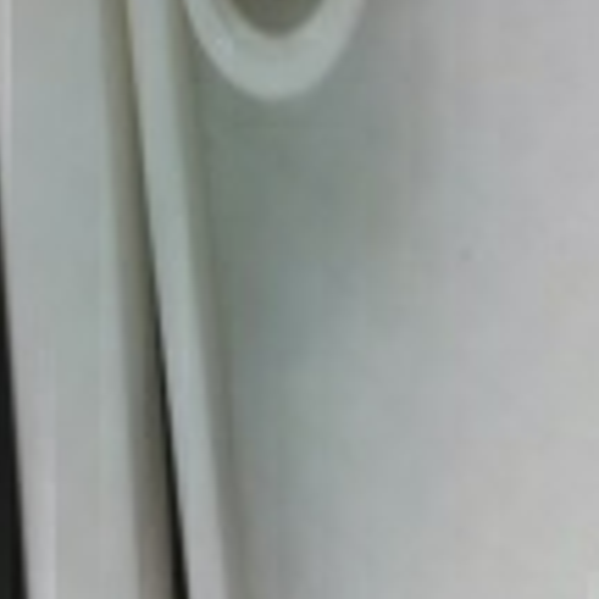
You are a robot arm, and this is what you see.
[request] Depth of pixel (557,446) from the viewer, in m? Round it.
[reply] About 0.18 meters.
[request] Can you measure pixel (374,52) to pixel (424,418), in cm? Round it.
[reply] About 4 centimeters.
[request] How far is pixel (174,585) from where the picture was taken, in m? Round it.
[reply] About 0.16 meters.
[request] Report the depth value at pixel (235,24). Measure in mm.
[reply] About 147 millimeters.
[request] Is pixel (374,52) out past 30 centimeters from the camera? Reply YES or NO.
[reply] NO.
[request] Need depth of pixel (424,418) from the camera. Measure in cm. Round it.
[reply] About 18 centimeters.
